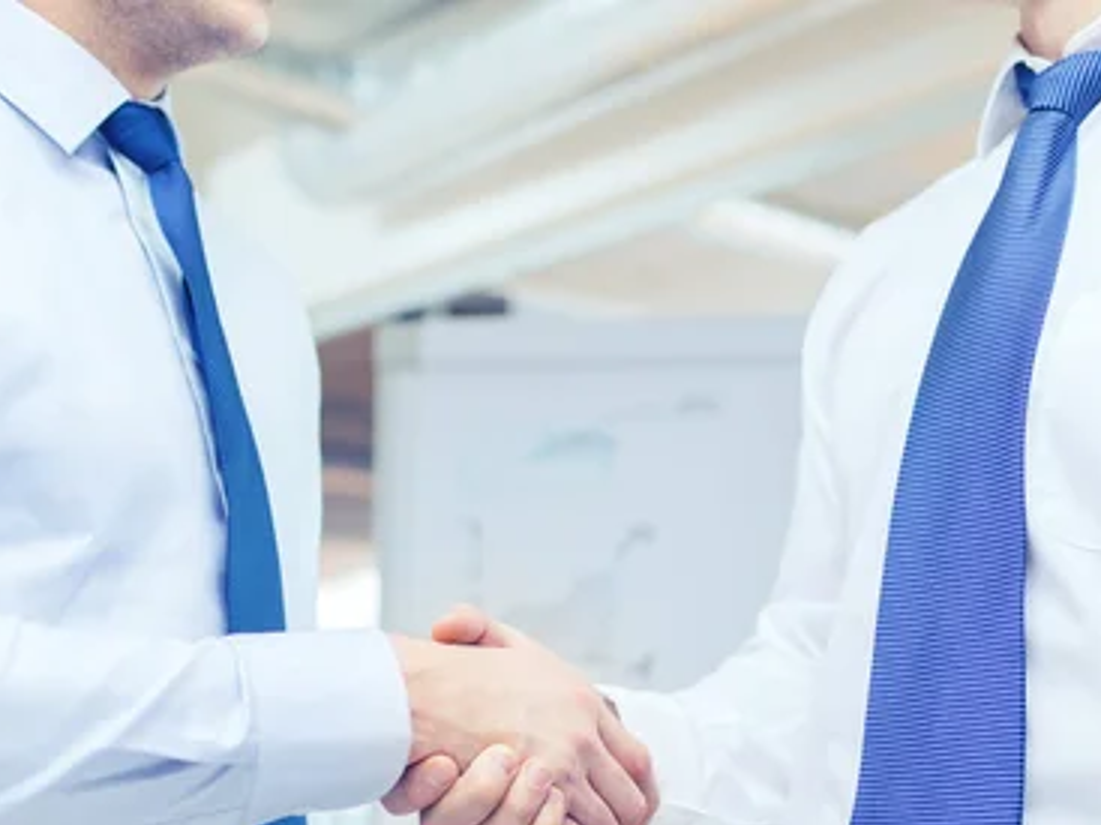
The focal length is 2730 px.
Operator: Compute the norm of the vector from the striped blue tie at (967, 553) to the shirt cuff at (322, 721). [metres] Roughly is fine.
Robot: 0.4 meters
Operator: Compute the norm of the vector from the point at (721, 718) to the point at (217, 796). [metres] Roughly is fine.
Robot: 0.5 meters
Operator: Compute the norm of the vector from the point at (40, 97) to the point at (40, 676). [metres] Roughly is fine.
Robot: 0.4 meters
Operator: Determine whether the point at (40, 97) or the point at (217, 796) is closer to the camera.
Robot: the point at (217, 796)
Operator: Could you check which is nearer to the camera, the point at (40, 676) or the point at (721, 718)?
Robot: the point at (40, 676)
